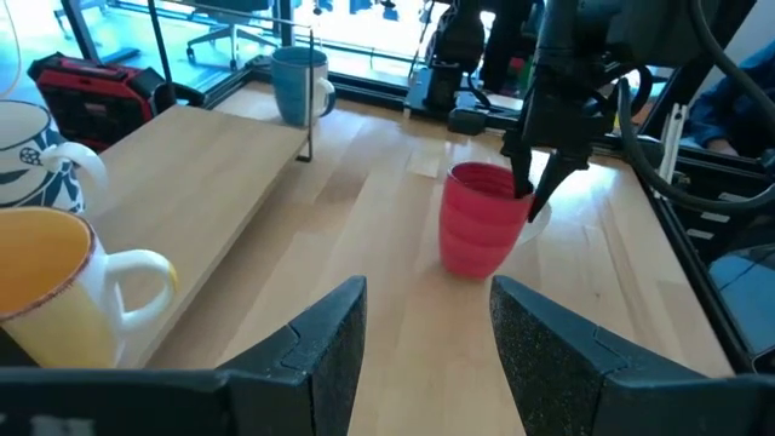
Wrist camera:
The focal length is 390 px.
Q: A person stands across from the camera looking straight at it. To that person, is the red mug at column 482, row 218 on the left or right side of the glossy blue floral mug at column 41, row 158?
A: Left
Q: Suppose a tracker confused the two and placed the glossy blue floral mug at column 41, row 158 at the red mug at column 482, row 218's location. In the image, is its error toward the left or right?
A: Right
